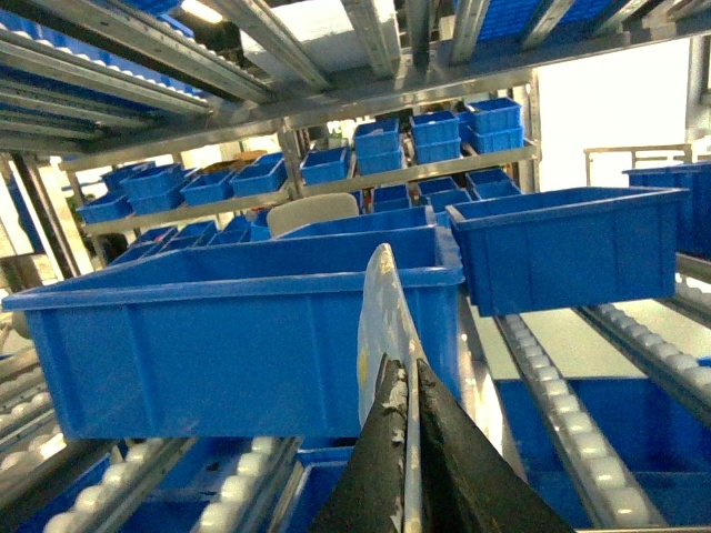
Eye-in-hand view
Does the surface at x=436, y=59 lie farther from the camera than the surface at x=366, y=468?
Yes

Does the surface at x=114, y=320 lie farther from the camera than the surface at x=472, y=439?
Yes

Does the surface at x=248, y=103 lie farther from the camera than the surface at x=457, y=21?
Yes

